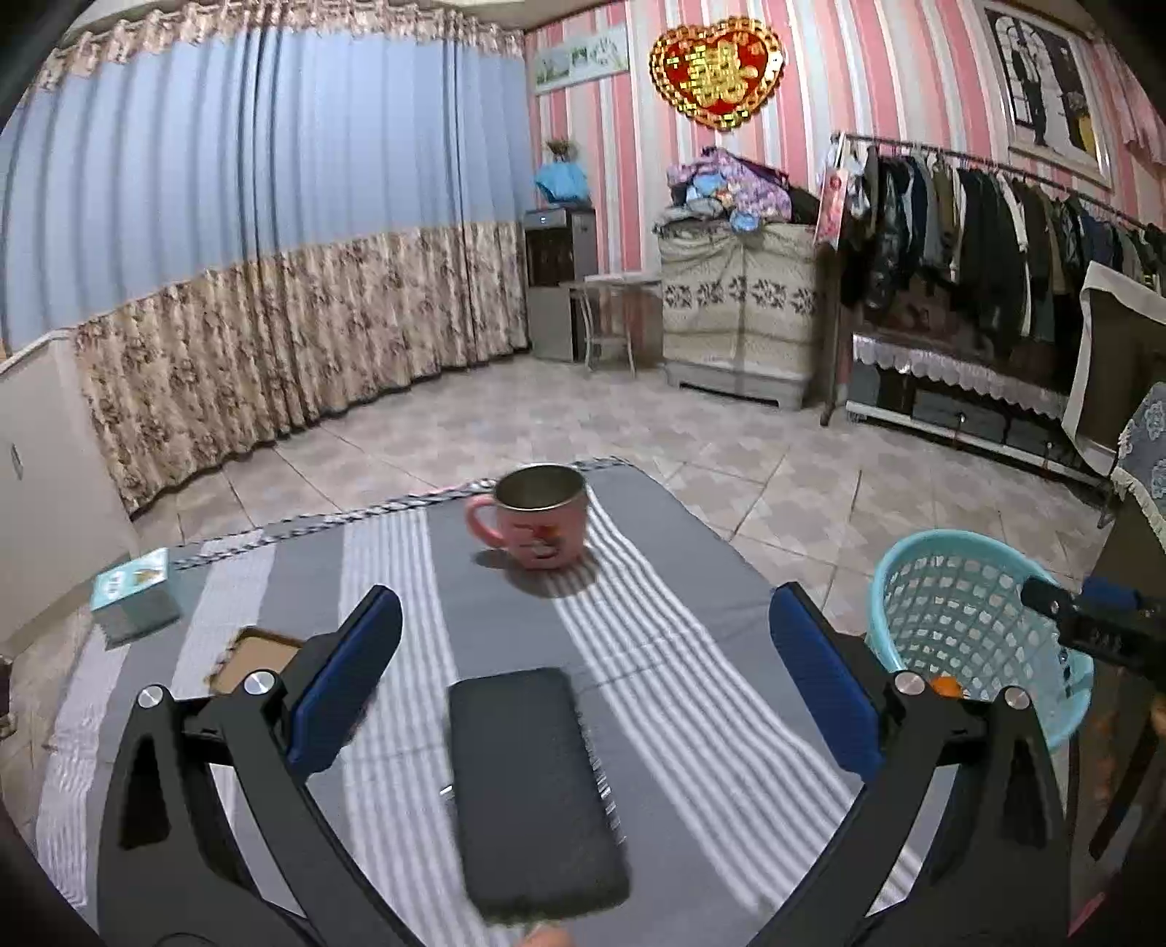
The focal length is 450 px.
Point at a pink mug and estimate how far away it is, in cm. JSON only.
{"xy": [536, 529], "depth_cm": 34.1}
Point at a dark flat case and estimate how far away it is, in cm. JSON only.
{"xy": [533, 795], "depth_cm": 18.4}
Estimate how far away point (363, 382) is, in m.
2.346
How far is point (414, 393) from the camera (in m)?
2.514
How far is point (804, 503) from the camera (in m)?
1.293
